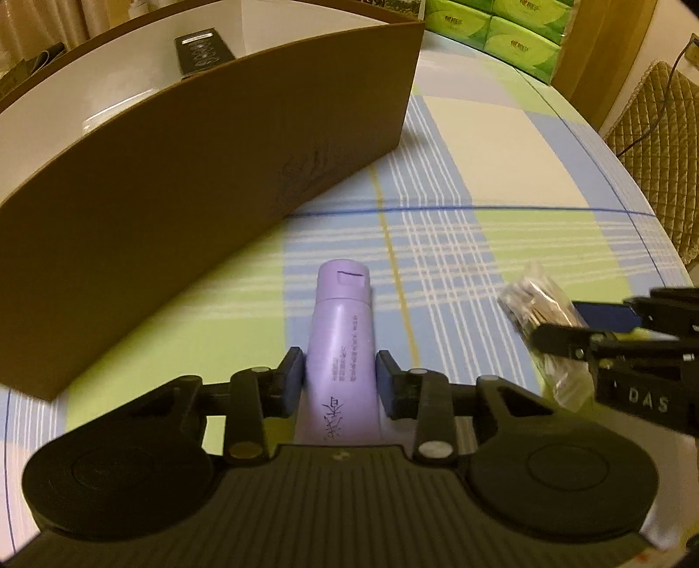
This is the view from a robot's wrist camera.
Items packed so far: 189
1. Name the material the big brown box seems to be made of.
Cardboard
2. the depth at point column 488, row 159 (centimeters)? Round it. Digits only.
26
3. The point at column 202, row 50 is it farther from camera than the purple tube at column 342, row 315? True or false?
True
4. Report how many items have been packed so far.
So far, 189 items have been packed.
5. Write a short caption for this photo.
Robot gripper around a purple bottle
6. How far is the open brown cardboard box at column 218, row 175 from where the picture was taken (centimeters)? Round it. Digits only.
14
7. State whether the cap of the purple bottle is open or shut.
The cap of the purple bottle is shut.
8. how far away is point column 353, row 105 from the camera in this shot
Measure in centimeters. Round it. Digits only.
18
